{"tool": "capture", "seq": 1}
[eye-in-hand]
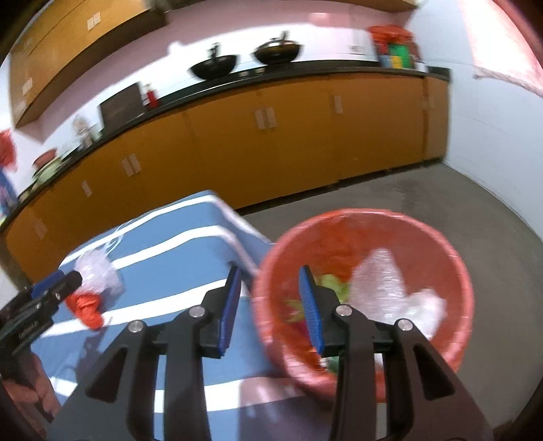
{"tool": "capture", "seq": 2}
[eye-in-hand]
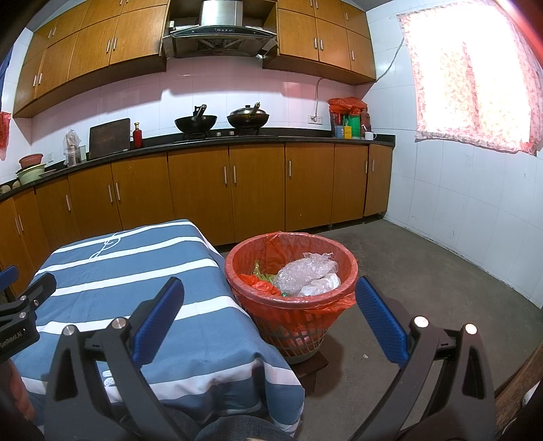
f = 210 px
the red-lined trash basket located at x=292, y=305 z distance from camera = 305 millimetres.
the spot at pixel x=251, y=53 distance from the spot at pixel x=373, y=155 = 1432 millimetres.
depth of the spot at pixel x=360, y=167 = 1590 millimetres.
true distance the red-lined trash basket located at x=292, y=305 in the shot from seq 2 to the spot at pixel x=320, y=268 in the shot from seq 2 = 118 millimetres.
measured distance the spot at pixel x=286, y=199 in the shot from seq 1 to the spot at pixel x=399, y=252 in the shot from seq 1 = 1037 millimetres.
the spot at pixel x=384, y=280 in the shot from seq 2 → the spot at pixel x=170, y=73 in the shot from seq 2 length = 2244 millimetres.
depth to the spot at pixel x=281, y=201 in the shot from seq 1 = 1309 millimetres.
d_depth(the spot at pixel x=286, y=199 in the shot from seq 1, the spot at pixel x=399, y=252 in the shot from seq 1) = 1013 millimetres.
